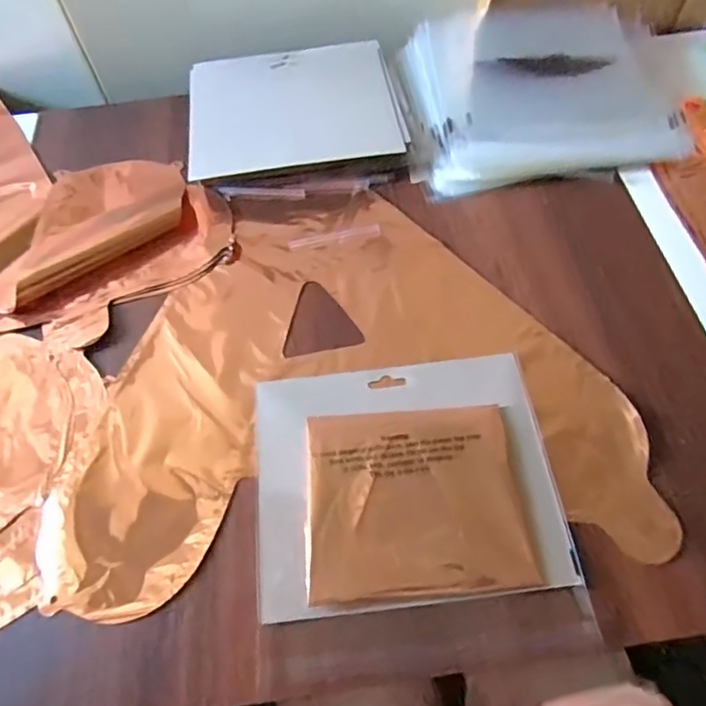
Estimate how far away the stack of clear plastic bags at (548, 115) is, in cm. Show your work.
Opposite edges: (401, 108), (705, 58)
Physical span ≈ 30.4 cm
Span in the image = √((705 − 401)² + (108 − 58)²) = 308 px
Focal length ≈ 570 px
Depth = focal length × physical span / span in the image = 570 × 30.4 / 308 = 56.3 cm
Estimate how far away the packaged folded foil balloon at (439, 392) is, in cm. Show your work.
Opposite edges: (257, 531), (559, 496)
Physical span ≈ 19.8 cm
Span in the image = √((559 − 257)² + (531 − 496)²) = 304 px
Depth = focal length × physical span / span in the image = 570 × 19.8 / 304 = 37.1 cm
